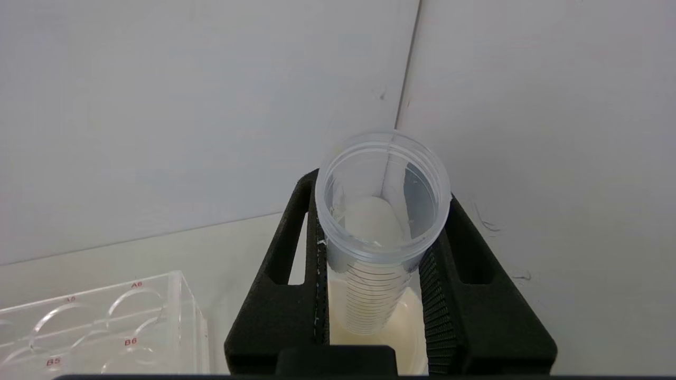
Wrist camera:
Please compute the straight-line distance between pixel x=324, y=22 and pixel x=329, y=83. [cm]
The distance is about 4.6 cm.

How far is pixel x=611, y=117 to pixel x=125, y=129? [cm]
I get 28.7 cm.

how far apart pixel x=653, y=132 and pixel x=466, y=226
[cm]
Looks like 8.5 cm.

Identify the one closer to the camera: pixel x=653, y=132 or pixel x=324, y=22.
Looks like pixel x=653, y=132.

